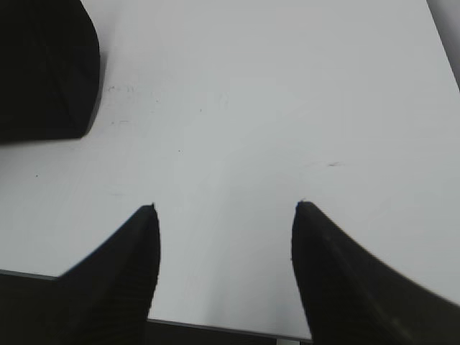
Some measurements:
Q: Report the horizontal and vertical correction that brings the gripper in line with the black bag at pixel (x=50, y=57).
A: 16.8 cm left; 2.0 cm up
Q: Tell me the along-axis distance from the gripper's tips to the black bag at pixel (x=50, y=57).
A: approximately 26.1 cm
